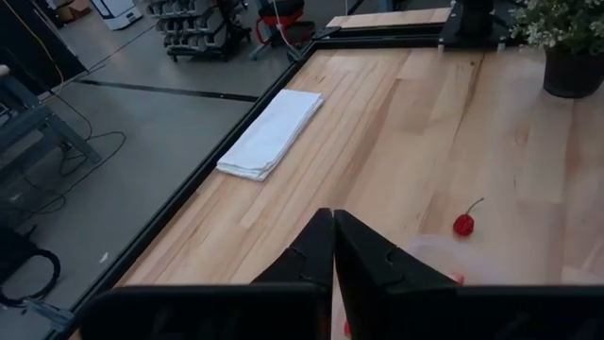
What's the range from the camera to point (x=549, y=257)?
approximately 12.8 inches

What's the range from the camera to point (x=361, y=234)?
approximately 3.3 inches

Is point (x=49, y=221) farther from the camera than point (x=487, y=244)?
yes

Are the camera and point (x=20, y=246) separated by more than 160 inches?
no

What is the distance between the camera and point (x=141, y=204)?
approximately 80.6 inches

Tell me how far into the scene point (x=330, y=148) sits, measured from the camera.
approximately 21.0 inches

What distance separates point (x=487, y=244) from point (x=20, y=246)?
approximately 102.7 inches

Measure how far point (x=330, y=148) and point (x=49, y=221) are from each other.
approximately 101.5 inches

